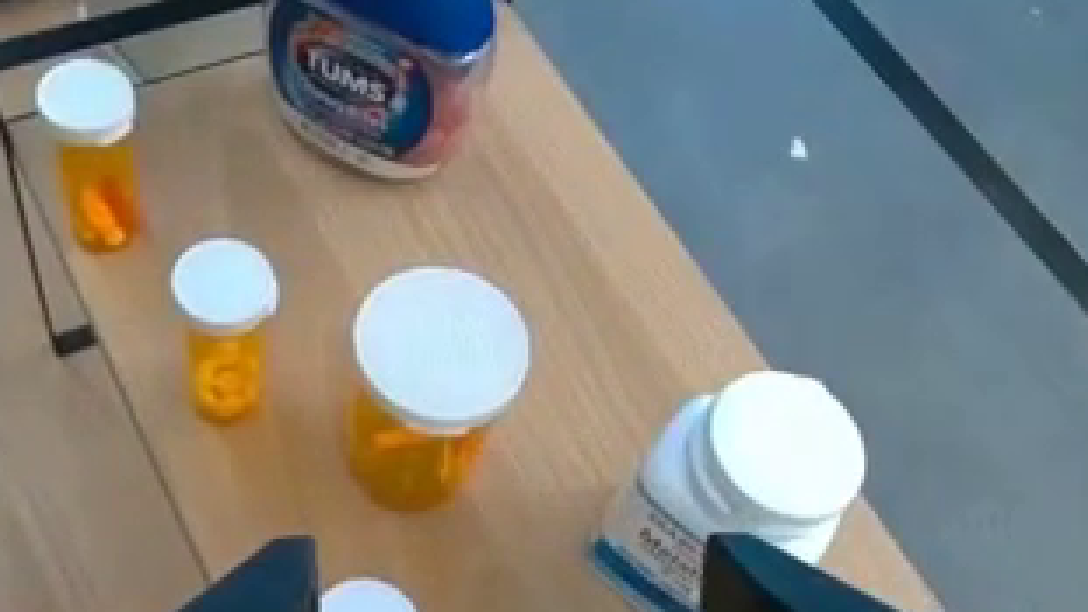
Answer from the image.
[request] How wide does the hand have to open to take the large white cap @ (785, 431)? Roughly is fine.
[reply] ~38 millimetres
